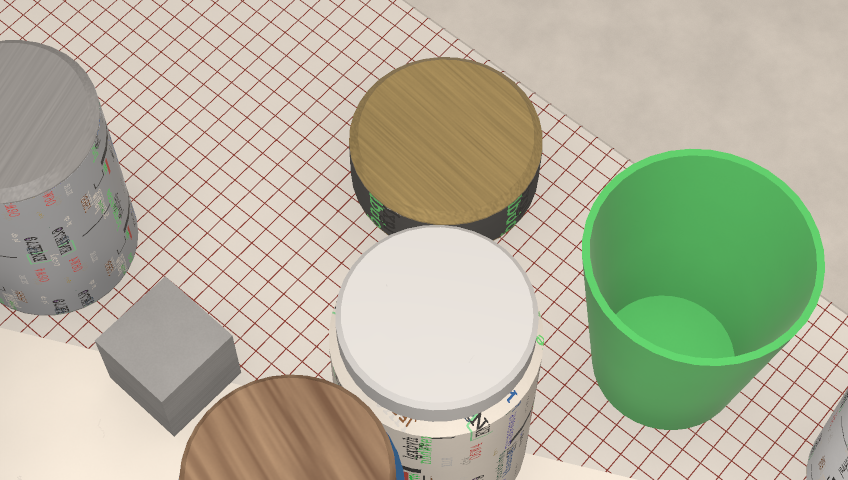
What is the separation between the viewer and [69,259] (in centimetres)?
67.9

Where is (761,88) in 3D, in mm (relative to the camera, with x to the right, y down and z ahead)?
(331, -149, 1629)

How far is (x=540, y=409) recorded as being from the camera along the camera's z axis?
703 mm

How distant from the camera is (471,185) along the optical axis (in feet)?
2.337

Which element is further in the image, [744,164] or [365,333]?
[744,164]

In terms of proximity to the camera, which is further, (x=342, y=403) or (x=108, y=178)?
(x=108, y=178)

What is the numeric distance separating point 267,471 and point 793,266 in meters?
0.228

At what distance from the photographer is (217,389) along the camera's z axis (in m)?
0.700

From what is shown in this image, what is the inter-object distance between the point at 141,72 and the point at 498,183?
0.185 m

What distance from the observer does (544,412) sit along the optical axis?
70.3 centimetres

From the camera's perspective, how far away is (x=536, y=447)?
0.696m

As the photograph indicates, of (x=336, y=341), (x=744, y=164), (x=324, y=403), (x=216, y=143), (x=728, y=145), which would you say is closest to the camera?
(x=324, y=403)

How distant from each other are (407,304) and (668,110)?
1.073 m

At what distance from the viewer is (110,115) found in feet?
2.520

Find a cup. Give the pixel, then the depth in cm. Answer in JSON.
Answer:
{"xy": [694, 282], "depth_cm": 71.1}

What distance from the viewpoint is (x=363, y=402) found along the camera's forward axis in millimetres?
559

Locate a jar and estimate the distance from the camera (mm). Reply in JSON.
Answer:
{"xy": [442, 350], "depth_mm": 575}

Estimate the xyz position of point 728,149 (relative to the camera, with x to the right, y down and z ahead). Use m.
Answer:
(0.293, -0.087, 1.597)
